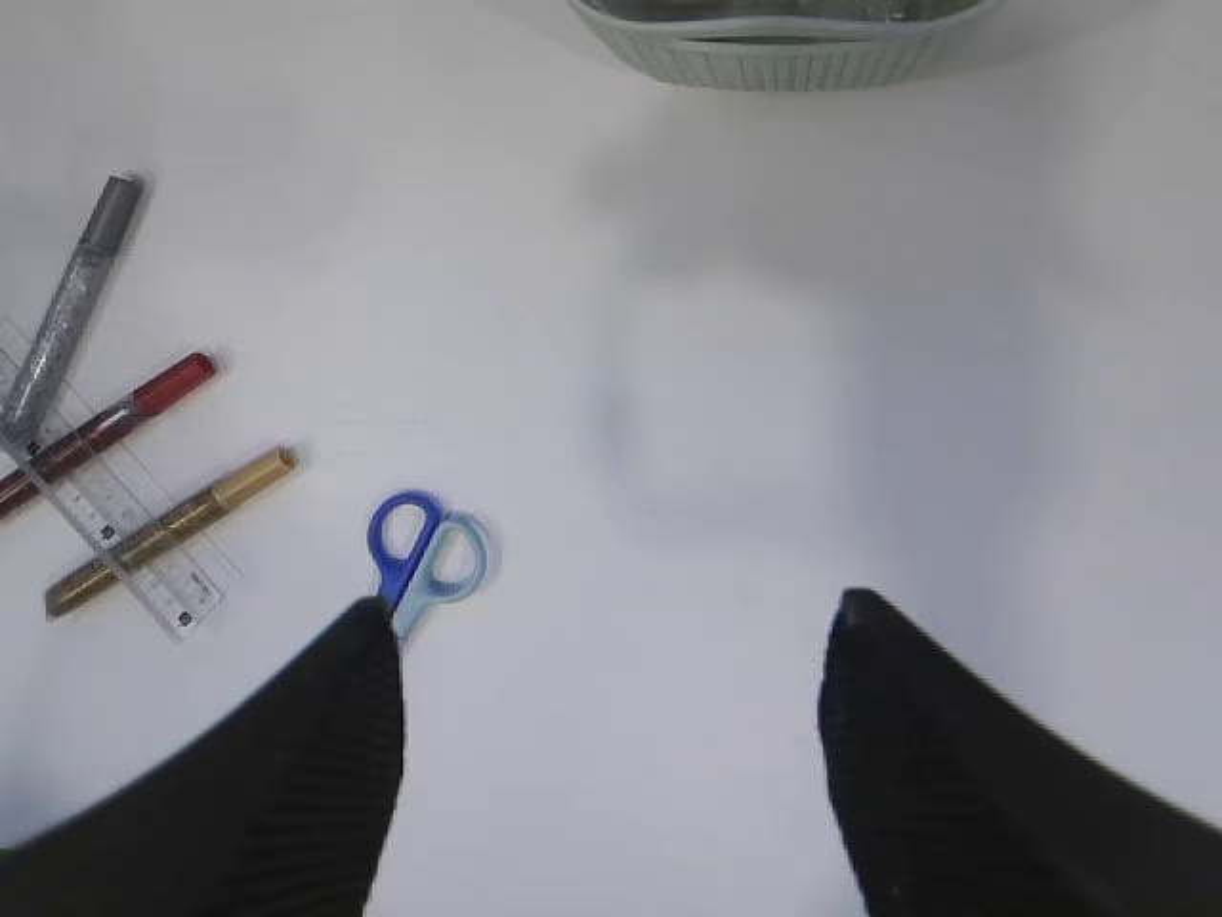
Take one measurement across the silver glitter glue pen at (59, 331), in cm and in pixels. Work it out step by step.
Physical span ≈ 12.8 cm
Endpoints: (10, 444), (127, 176)
Span in the image = √((127 - 10)² + (444 - 176)²) = 292 px
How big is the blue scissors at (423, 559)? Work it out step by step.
Physical span ≈ 5.1 cm
Endpoints: (383, 502), (453, 600)
Span in the image = √((453 - 383)² + (600 - 502)²) = 120 px
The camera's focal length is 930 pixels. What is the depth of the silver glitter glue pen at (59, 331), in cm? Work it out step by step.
Distance = focal length · physical span / span in the image = 930 · 12.8 / 292 = 40.8 cm
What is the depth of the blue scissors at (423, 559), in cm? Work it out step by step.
Distance = focal length · physical span / span in the image = 930 · 5.1 / 120 = 39.5 cm
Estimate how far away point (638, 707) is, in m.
0.374
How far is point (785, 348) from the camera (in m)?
0.363
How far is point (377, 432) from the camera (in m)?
0.395
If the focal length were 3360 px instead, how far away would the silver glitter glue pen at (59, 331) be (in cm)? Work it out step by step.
Distance = focal length · physical span / span in the image = 3360 · 12.8 / 292 = 147.3 cm
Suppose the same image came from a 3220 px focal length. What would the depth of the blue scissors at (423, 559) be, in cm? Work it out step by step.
Distance = focal length · physical span / span in the image = 3220 · 5.1 / 120 = 136.8 cm
